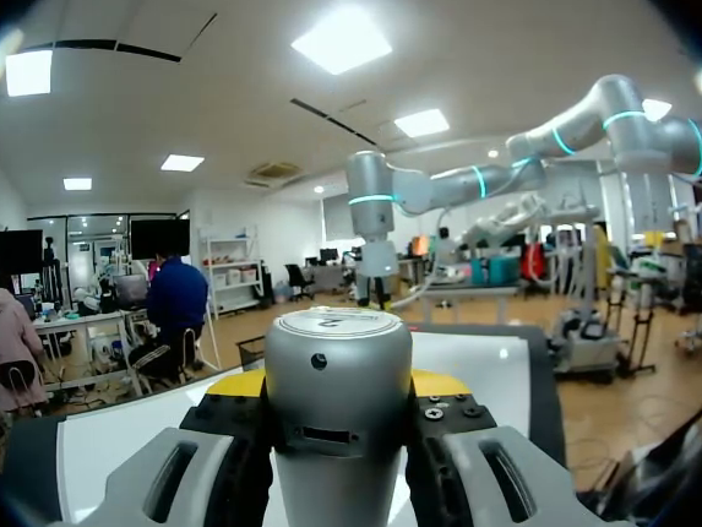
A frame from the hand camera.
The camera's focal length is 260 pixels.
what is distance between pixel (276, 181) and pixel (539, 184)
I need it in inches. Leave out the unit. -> 199.7
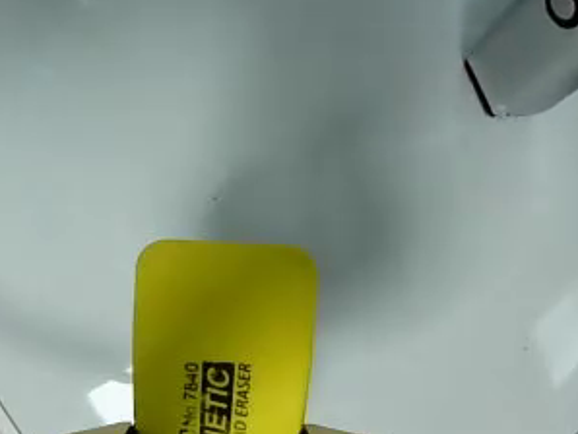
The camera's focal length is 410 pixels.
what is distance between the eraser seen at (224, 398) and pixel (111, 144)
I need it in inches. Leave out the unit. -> 5.5
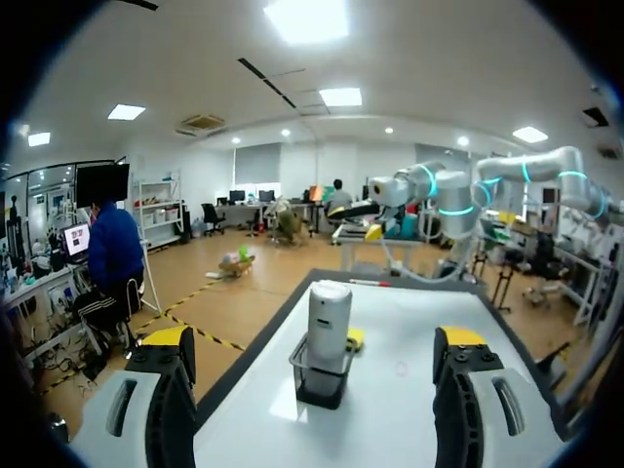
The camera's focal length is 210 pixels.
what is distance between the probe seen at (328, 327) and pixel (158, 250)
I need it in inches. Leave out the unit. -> 181.6
